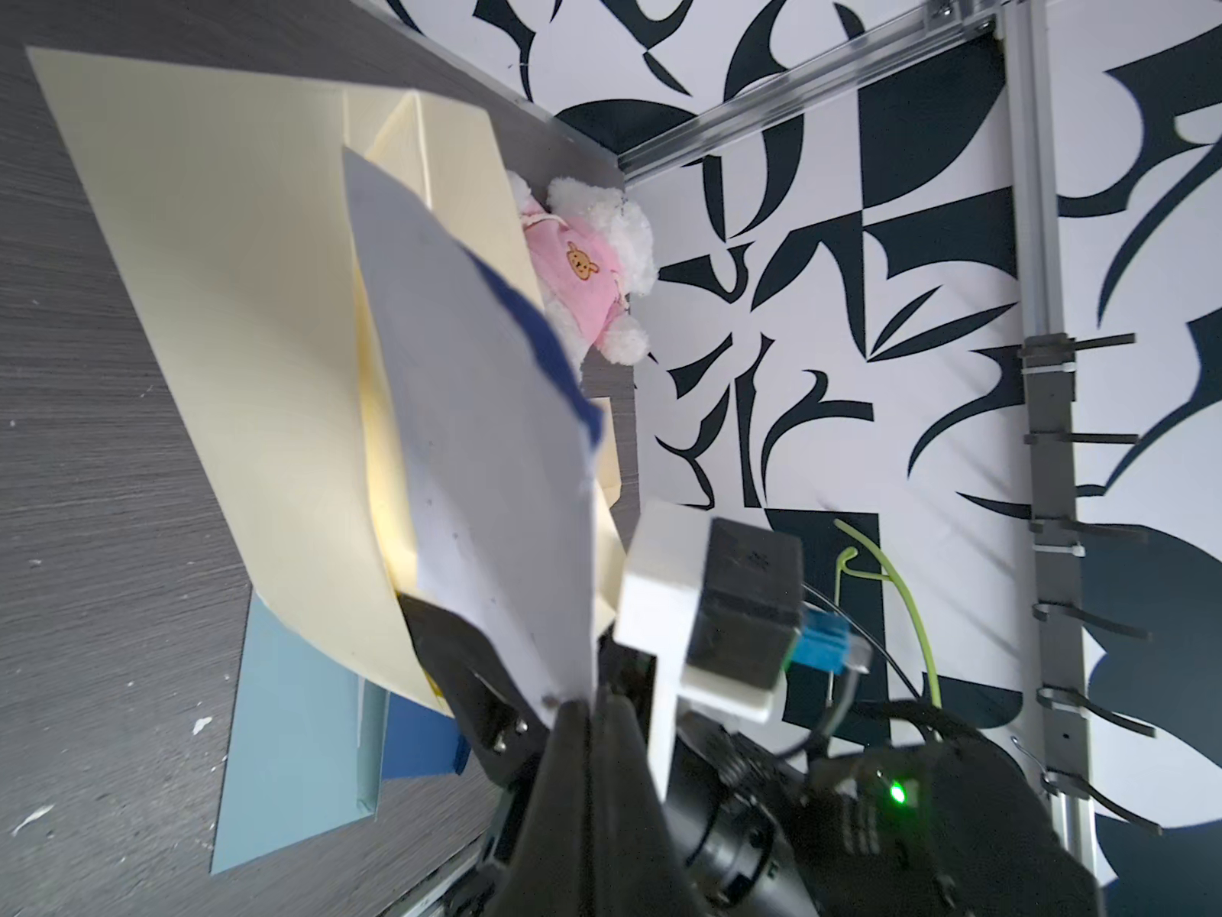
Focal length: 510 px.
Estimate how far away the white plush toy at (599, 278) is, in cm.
56.6
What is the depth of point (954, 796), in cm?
13.8
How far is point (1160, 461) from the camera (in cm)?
45.6
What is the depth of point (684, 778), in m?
0.180
